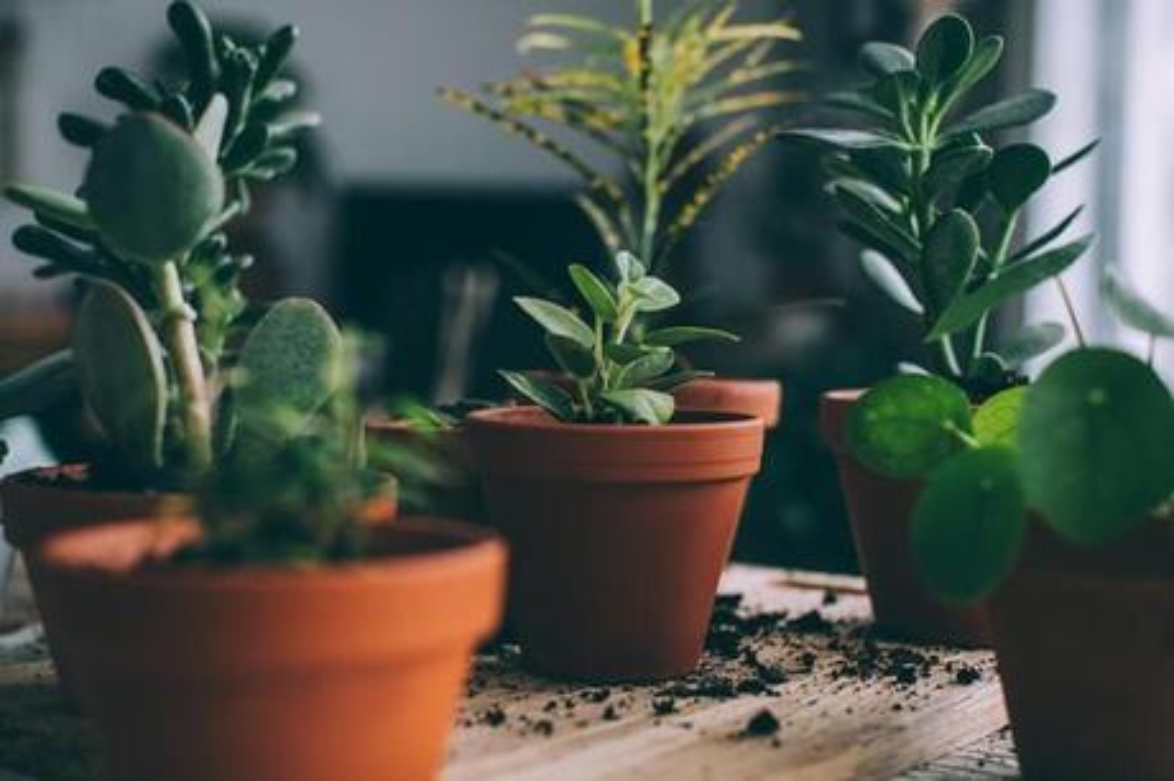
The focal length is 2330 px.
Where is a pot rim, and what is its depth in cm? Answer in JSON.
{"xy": [279, 580], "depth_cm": 65.6}
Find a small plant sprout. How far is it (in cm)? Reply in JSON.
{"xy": [948, 195], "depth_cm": 95.1}
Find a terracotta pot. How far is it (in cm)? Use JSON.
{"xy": [613, 534], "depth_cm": 85.5}
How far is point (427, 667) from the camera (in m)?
0.68
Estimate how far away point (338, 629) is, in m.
0.66
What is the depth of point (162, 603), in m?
0.66
